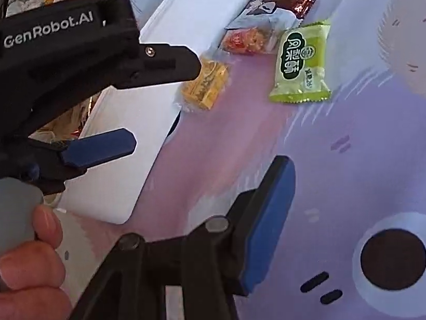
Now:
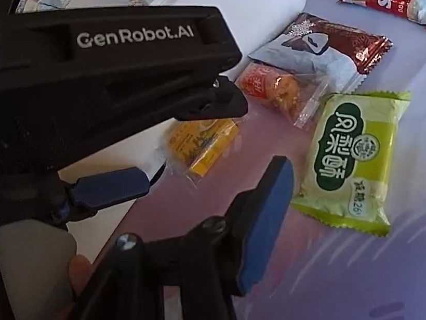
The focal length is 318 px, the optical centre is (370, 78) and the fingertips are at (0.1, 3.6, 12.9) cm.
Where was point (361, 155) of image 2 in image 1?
[306, 56]
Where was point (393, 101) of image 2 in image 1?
[319, 26]
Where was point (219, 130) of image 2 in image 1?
[217, 73]
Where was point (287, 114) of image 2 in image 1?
[259, 50]
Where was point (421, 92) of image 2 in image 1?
[337, 20]
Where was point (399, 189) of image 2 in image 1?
[333, 72]
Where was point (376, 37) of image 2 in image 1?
out of view
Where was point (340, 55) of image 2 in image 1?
[284, 11]
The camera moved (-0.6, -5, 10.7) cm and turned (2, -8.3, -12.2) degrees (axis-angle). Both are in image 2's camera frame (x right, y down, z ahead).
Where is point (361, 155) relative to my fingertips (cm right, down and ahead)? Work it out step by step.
In image 1: (306, 56)
Lens distortion: small
With the camera's turn undone = (306, 56) rotated by (-2, 8.3, 12.2) degrees = (357, 59)
Parallax in y = 59 - 155 = -96 px
Pixels from centre = 59 - 78 = -19 px
Depth = (focal length · move down - pixels from centre · move ahead) / parallax = (318 · (-5) - (-19) · 10.7) / (-96) = (-1590 - (-203.3)) / (-96) = -1386.7 / (-96) = 14.4 cm
Right of the camera = (x - centre x) · depth / focal length = (361 - 370) · 14.4 / 318 = -0.4 cm
Down from the camera = (y - centre y) · depth / focal length = (155 - 78) · 14.4 / 318 = 3.5 cm
Offset = (right, down, depth) - fingertips = (-0.4, 3.5, 14.4) - (0.1, 3.6, 12.9) = (-0.5, -0.1, 1.5) cm
If I closed now, would that point be between the fingertips? no
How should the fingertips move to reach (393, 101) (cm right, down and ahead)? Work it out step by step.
In image 1: (319, 26)
Lens distortion: small
With the camera's turn undone = (319, 26) rotated by (-2, 8.3, 12.2) degrees = (376, 33)
Parallax in y = 33 - 101 = -68 px
Pixels from centre = 33 - 78 = -45 px
Depth = (focal length · move down - pixels from centre · move ahead) / parallax = (318 · (-5) - (-45) · 10.7) / (-68) = (-1590 - (-481.5)) / (-68) = -1108.5 / (-68) = 16.3 cm
Right of the camera = (x - centre x) · depth / focal length = (393 - 370) · 16.3 / 318 = 1.2 cm
Down from the camera = (y - centre y) · depth / focal length = (101 - 78) · 16.3 / 318 = 1.2 cm
Offset = (right, down, depth) - fingertips = (1.2, 1.2, 16.3) - (0.1, 3.6, 12.9) = (1.1, -2.4, 3.4) cm
If I closed now, would that point be between the fingertips? no
